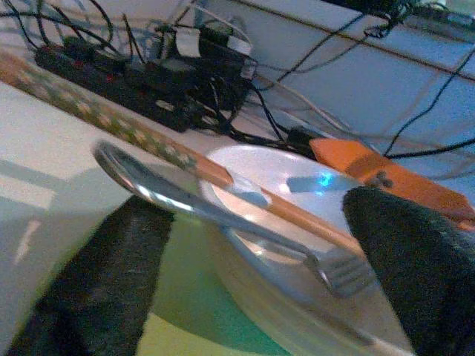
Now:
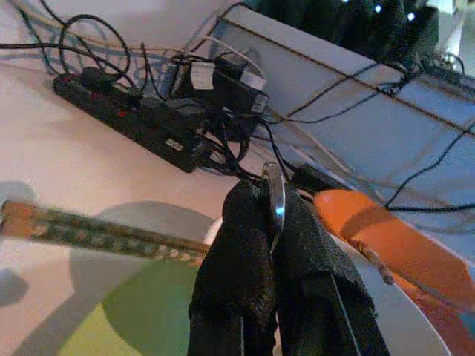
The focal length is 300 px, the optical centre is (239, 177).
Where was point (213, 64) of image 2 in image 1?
[198, 31]
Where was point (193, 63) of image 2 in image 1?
[177, 29]
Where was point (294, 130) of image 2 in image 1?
[286, 94]
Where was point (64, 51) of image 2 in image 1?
[43, 21]
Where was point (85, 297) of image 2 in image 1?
[81, 225]
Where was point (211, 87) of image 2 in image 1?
[197, 54]
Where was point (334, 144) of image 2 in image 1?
[326, 102]
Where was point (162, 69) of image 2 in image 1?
[147, 43]
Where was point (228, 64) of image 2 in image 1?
[213, 31]
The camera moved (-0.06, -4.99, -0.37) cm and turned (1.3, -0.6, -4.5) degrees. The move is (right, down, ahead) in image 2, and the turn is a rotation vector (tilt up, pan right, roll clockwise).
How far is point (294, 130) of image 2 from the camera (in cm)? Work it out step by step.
In image 1: (286, 94)
Lens distortion: small
Corrected for the turn = (286, 94) rotated by (-1.3, 0.6, 4.5) degrees = (295, 105)
Disparity in y = 105 - 130 = -25 px
Pixels from centre = 105 - 177 = -72 px
Depth = (focal length * move down - pixels from centre * move ahead) / disparity = (300 * (-4.99) - (-72) * (-0.37)) / (-25) = (-1497 - 26.64) / (-25) = -1523.64 / (-25) = 60.9 cm
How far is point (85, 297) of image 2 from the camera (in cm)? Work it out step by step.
In image 1: (81, 225)
Lens distortion: small
Corrected for the turn = (81, 225) rotated by (-1.3, 0.6, 4.5) degrees = (81, 219)
Disparity in y = 219 - 297 = -78 px
Pixels from centre = 219 - 177 = 42 px
Depth = (focal length * move down - pixels from centre * move ahead) / disparity = (300 * (-4.99) - 42 * (-0.37)) / (-78) = (-1497 - (-15.54)) / (-78) = -1481.46 / (-78) = 19.0 cm
